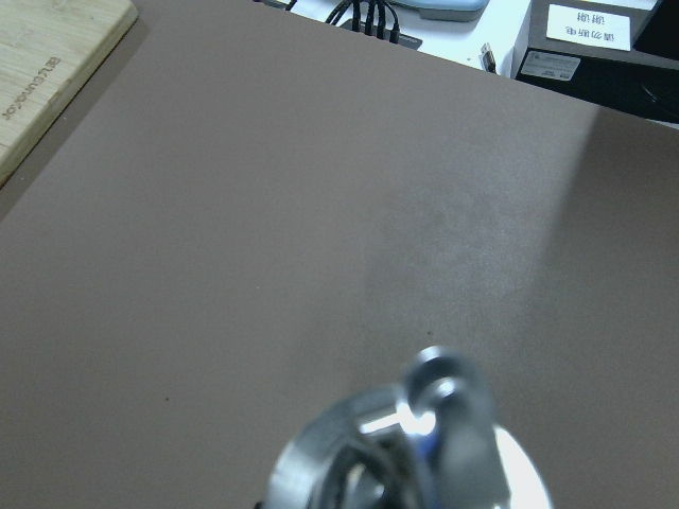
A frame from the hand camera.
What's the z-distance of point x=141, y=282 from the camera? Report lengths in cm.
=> 34.2 cm
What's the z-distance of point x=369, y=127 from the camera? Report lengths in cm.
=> 39.4 cm
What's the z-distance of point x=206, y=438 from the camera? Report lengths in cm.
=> 29.8 cm
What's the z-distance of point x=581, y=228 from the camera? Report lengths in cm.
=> 35.1 cm
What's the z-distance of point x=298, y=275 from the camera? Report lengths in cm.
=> 34.2 cm
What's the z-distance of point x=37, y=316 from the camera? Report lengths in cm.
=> 33.4 cm
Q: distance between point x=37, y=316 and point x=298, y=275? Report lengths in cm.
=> 18.0 cm
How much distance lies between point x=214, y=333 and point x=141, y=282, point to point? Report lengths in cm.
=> 6.7 cm
